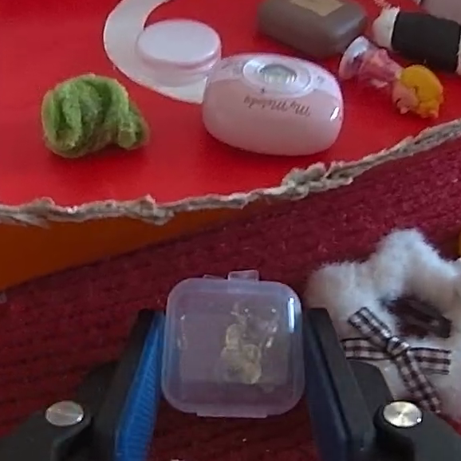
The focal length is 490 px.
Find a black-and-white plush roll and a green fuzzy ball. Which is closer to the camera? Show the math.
Black-and-white plush roll: pixel (441, 43), depth ≈ 21.5 cm
Green fuzzy ball: pixel (87, 112), depth ≈ 16.2 cm
Compare the depths: 16.2 < 21.5
Closer to the camera: green fuzzy ball
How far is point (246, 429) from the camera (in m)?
0.121
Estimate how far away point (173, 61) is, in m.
0.204
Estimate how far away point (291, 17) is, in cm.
22.8
